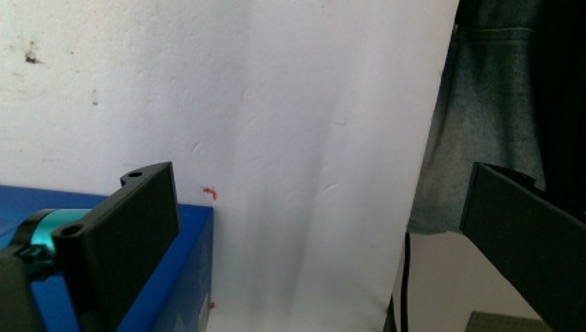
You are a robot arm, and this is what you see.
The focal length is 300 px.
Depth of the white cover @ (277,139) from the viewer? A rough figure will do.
roughly 20 cm

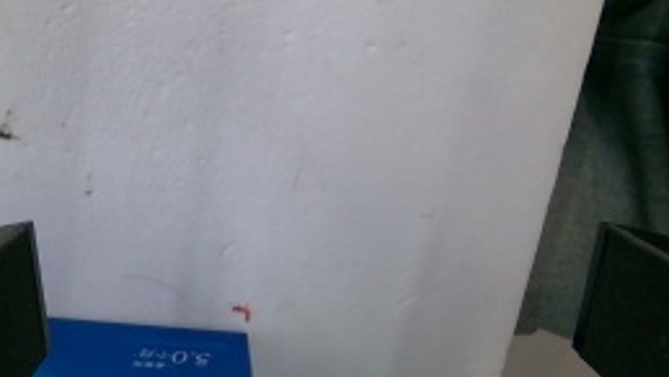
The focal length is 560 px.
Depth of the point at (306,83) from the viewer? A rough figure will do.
roughly 25 cm

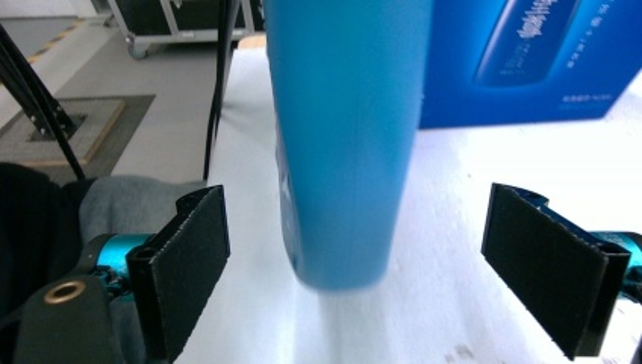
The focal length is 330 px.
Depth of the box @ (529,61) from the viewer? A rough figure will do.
roughly 27 cm

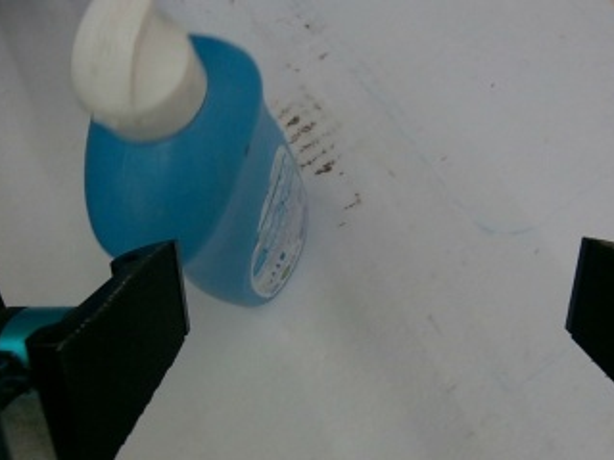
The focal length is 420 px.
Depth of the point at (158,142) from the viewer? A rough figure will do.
roughly 13 cm

